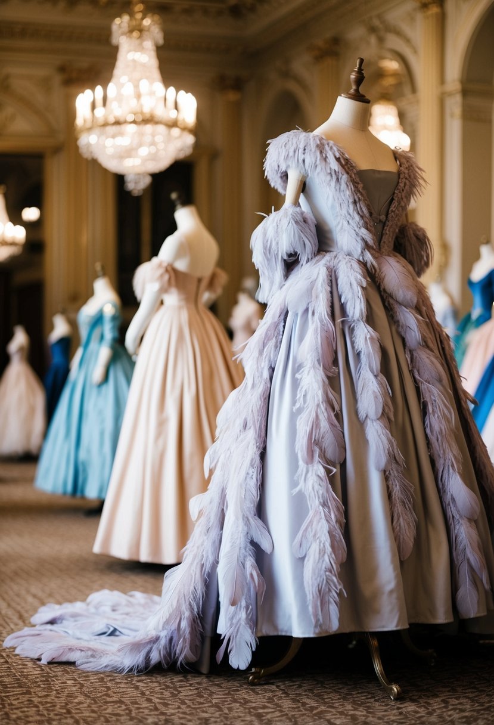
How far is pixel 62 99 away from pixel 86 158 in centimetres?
70

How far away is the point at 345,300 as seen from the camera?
2.52 m

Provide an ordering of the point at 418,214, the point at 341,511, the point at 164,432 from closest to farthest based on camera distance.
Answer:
the point at 341,511
the point at 164,432
the point at 418,214

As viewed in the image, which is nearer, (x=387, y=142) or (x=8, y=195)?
(x=387, y=142)

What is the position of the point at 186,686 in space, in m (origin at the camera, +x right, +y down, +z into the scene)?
(-0.16, 0.84, 2.50)

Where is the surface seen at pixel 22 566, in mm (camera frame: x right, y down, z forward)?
(-973, 884, 4195)

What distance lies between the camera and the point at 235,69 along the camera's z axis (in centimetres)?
1133

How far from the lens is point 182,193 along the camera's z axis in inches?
176

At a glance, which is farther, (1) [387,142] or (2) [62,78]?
(2) [62,78]

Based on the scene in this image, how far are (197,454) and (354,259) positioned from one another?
5.68 feet

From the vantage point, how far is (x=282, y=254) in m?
2.55

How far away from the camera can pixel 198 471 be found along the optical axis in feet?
13.3

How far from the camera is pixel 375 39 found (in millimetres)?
8938

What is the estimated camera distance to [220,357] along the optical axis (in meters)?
4.30

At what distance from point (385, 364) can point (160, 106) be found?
15.2ft

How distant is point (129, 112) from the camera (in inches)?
262

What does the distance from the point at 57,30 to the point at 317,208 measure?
8.93m

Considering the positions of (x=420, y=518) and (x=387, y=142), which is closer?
(x=420, y=518)

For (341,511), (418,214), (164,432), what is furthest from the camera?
(418,214)

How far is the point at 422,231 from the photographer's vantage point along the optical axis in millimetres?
2846

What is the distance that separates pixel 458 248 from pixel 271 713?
6.07m

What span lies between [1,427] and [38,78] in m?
4.10

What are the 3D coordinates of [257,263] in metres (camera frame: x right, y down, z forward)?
(0.03, -0.27, 2.64)
